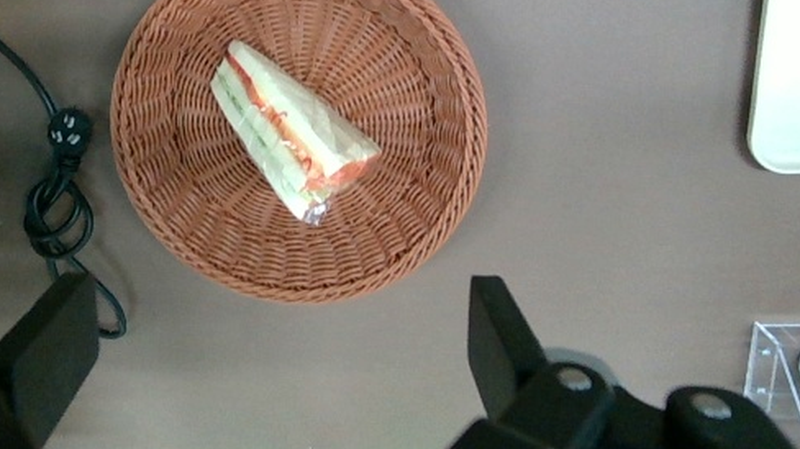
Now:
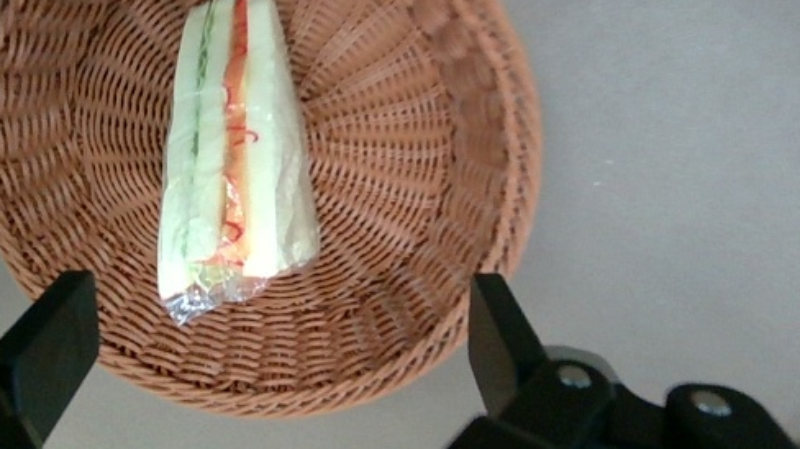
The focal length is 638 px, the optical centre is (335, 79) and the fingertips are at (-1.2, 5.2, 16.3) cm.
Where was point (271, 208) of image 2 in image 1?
[317, 139]
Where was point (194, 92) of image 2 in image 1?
[242, 119]
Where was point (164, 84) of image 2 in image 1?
[230, 133]
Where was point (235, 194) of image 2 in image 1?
[294, 145]
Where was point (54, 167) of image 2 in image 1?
[214, 223]
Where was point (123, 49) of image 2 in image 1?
[196, 133]
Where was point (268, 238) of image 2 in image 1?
[326, 153]
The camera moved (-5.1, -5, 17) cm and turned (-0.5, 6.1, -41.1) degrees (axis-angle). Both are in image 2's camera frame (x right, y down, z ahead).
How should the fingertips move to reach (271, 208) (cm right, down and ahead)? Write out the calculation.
Same point in image 1: (317, 139)
Lens distortion: small
Corrected for the turn = (317, 139) rotated by (0.5, -6.1, 41.1) degrees = (221, 84)
Disparity in y = 84 - 208 = -124 px
Pixels from centre = 84 - 79 = 5 px
Depth = (focal length * move down - pixels from centre * move ahead) / disparity = (638 * (-5) - 5 * 17) / (-124) = (-3190 - 85) / (-124) = -3275 / (-124) = 26.4 cm
Right of the camera = (x - centre x) * depth / focal length = (271 - 335) * 26.4 / 638 = -2.6 cm
Down from the camera = (y - centre y) * depth / focal length = (208 - 79) * 26.4 / 638 = 5.3 cm
Offset = (right, down, depth) - fingertips = (-2.6, 5.3, 26.4) - (-1.2, 5.2, 16.3) = (-1.4, 0.1, 10.1) cm
If I closed now, would that point be between the fingertips? no
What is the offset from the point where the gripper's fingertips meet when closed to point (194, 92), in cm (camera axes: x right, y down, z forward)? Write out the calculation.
Same point in image 1: (242, 119)
Lens distortion: small
Corrected for the turn = (242, 119) rotated by (0.5, -6.1, 41.1) degrees = (175, 18)
Disparity in y = 18 - 92 = -74 px
Pixels from centre = 18 - 79 = -61 px
Depth = (focal length * move down - pixels from centre * move ahead) / disparity = (638 * (-5) - (-61) * 17) / (-74) = (-3190 - (-1037)) / (-74) = -2153 / (-74) = 29.1 cm
Right of the camera = (x - centre x) * depth / focal length = (194 - 335) * 29.1 / 638 = -6.4 cm
Down from the camera = (y - centre y) * depth / focal length = (92 - 79) * 29.1 / 638 = 0.6 cm
Offset = (right, down, depth) - fingertips = (-6.4, 0.6, 29.1) - (-1.2, 5.2, 16.3) = (-5.2, -4.6, 12.8) cm
If I closed now, would that point be between the fingertips? no
